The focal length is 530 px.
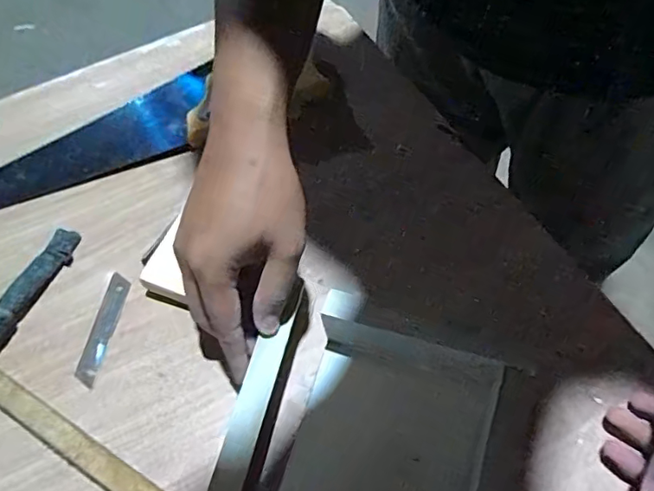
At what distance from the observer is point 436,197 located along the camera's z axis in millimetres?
578

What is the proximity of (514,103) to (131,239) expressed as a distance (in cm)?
39.5

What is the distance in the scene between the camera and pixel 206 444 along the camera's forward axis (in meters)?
0.348

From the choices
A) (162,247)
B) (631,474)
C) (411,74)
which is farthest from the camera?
(411,74)

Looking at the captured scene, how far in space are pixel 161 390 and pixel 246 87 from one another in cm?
21.5

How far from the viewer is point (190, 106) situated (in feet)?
1.673

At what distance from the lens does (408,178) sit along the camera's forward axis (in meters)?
0.585

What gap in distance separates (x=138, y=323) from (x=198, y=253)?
128 millimetres

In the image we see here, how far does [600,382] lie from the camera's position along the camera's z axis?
35.1cm

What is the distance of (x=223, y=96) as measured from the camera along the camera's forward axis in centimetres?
33.1

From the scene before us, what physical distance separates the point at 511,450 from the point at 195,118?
1.258ft

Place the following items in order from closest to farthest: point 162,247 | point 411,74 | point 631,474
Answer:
point 631,474, point 162,247, point 411,74

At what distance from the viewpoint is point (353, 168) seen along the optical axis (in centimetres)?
59.0

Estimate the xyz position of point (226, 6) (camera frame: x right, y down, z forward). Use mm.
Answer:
(-64, -151, 357)

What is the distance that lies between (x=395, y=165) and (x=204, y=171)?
304mm

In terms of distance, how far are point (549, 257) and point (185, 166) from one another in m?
0.327

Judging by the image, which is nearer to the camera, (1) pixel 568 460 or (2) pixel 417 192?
(1) pixel 568 460

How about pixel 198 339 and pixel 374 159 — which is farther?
pixel 374 159

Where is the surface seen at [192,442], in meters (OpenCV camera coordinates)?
(-0.092, 0.135, 0.350)

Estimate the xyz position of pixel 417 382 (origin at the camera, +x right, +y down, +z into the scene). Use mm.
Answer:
(65, 98, 364)

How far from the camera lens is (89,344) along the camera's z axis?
39.4cm

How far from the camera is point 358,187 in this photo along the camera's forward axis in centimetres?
59.0

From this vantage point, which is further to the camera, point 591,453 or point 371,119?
point 371,119
